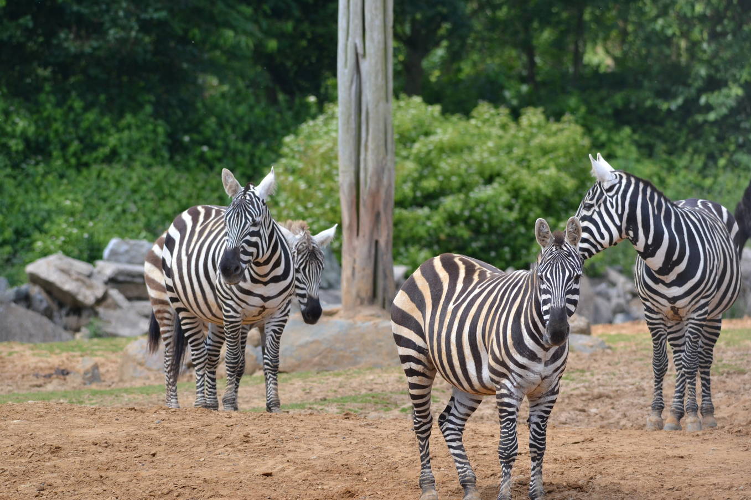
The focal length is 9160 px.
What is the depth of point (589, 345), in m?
64.430
